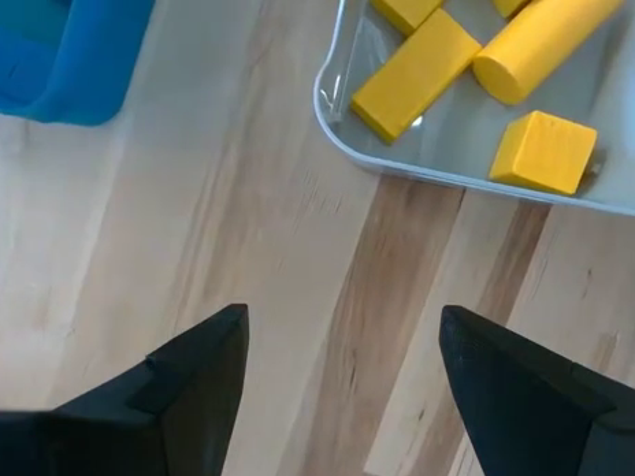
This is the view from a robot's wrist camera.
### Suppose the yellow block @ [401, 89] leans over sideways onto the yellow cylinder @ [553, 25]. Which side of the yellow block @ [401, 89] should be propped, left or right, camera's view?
right

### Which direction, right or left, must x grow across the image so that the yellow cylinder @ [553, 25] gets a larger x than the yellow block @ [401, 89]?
right

